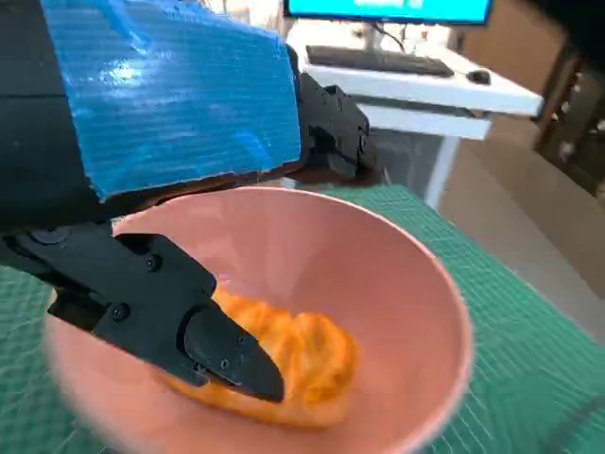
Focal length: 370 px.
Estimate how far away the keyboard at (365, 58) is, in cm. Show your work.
Physical size ≈ 39.8 cm
Edges: (307, 54), (447, 66)
Size in the image = √((447 − 307)² + (66 − 54)²) = 141 px
Distance = focal length × physical size / size in the image = 370 × 39.8 / 141 = 104.4 cm
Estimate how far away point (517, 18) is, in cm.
274.0
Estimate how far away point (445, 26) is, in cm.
100.8
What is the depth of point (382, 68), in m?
0.988
